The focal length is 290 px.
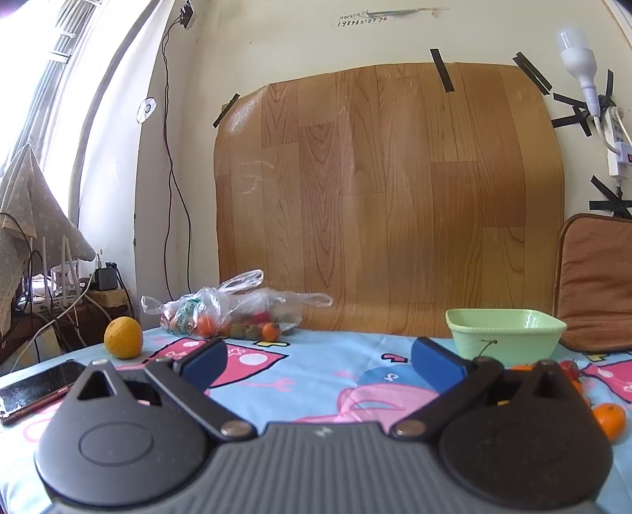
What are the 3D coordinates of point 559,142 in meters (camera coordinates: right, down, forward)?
(0.459, -0.252, 0.393)

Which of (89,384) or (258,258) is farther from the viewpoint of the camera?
(258,258)

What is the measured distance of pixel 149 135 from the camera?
0.605m

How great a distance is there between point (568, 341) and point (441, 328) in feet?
0.794

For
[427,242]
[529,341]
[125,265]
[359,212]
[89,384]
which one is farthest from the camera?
[125,265]

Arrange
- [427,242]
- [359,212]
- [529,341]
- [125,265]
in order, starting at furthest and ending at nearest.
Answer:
[125,265], [359,212], [427,242], [529,341]

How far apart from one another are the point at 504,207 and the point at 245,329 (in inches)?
19.61

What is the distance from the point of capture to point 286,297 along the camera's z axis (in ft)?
1.692

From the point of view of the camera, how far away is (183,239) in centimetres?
71.7

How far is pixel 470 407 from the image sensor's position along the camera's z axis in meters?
0.068

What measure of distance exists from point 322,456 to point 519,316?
1.639 feet

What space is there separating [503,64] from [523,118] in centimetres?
14.0

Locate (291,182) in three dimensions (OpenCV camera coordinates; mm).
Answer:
(-67, -188, 595)

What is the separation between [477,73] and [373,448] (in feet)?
2.137

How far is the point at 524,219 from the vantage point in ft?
1.418

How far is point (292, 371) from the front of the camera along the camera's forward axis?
0.344 metres

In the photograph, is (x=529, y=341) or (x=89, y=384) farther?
(x=529, y=341)

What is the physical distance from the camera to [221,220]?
675mm

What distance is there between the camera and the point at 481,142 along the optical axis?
441 millimetres

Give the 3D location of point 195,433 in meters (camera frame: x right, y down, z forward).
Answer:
(-0.029, 0.036, 0.055)

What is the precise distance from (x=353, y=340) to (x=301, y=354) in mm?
103

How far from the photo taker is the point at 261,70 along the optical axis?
603 millimetres
